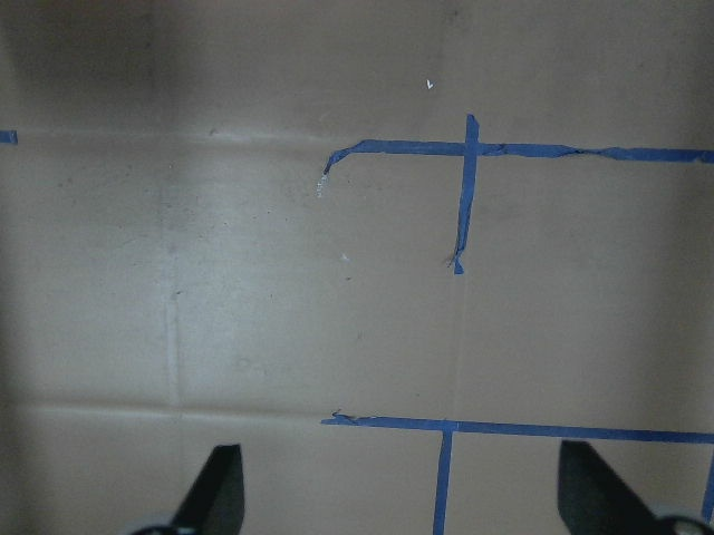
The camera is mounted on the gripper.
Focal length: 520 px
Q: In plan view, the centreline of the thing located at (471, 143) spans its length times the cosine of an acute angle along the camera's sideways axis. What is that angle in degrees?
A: 87
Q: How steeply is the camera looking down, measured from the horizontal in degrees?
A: 77
